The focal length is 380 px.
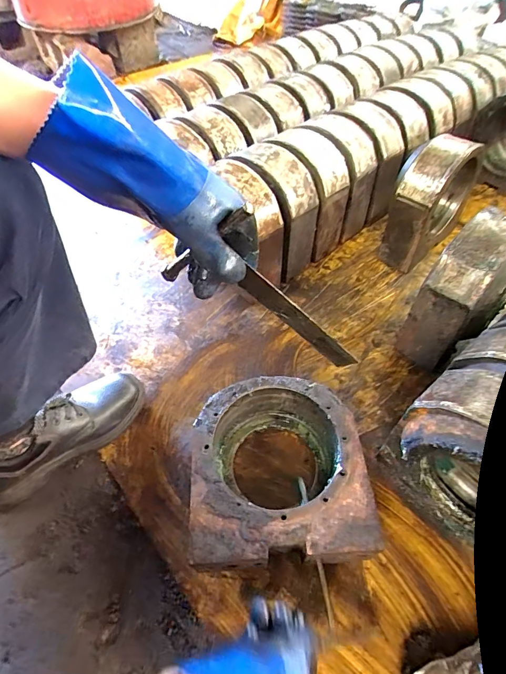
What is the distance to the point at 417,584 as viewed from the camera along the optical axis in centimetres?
49.0

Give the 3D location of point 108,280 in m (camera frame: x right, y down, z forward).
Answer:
(-0.318, -0.124, 0.836)

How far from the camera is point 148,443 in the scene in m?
0.610

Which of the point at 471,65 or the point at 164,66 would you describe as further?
the point at 164,66

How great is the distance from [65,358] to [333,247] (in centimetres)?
61.0

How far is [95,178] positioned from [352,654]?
0.574 meters

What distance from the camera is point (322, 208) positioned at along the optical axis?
2.432 feet

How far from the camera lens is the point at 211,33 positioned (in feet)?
4.954

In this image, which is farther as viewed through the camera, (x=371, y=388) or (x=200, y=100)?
(x=200, y=100)

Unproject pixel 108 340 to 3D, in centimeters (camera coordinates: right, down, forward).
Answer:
(-27.9, 0.7, 73.2)

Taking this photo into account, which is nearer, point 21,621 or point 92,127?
point 92,127

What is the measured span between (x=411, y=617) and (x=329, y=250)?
0.668m

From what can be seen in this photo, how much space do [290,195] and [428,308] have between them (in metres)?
0.312

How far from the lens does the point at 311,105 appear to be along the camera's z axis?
2.898 ft

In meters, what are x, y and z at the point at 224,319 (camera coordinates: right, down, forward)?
(-0.057, -0.035, 0.767)

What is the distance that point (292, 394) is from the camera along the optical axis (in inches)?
22.27

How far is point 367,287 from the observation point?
811 mm

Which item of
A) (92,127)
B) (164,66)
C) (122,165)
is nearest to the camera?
(92,127)

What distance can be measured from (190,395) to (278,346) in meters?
0.189

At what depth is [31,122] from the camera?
273 mm

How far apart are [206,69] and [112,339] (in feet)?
2.362

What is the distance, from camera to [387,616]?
1.535 ft

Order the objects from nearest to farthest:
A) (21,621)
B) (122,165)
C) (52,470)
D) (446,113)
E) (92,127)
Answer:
(92,127) < (122,165) < (21,621) < (52,470) < (446,113)
